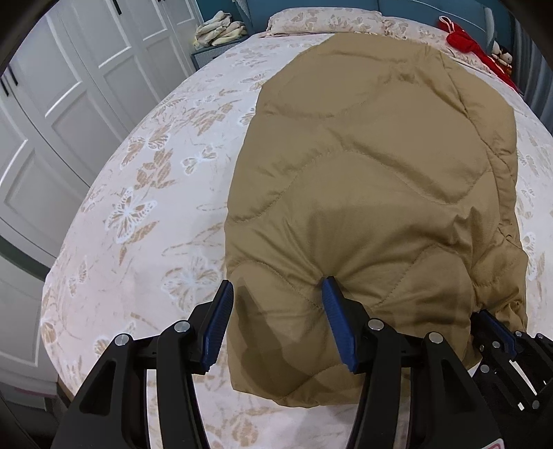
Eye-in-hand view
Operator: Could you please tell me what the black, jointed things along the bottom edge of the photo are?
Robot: They are the fingers of a gripper.
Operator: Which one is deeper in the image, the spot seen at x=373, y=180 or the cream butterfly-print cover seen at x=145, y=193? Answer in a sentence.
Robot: Out of the cream butterfly-print cover seen at x=145, y=193 and the spot seen at x=373, y=180, the one further from the camera is the cream butterfly-print cover.
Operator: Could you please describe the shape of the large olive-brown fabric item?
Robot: It is roughly rectangular, with soft, wrinkled and rounded edges.
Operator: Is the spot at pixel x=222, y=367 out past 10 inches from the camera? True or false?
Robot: False
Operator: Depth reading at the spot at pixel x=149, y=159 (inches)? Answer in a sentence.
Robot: The image puts the spot at pixel x=149, y=159 at a depth of 13.8 inches.
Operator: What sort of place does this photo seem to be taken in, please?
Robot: A bedroom
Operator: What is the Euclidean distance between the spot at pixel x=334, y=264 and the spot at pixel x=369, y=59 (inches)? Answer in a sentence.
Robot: Going straight from the spot at pixel x=334, y=264 to the spot at pixel x=369, y=59 covers 6.2 inches.
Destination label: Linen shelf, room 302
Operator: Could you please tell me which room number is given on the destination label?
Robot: Room 302
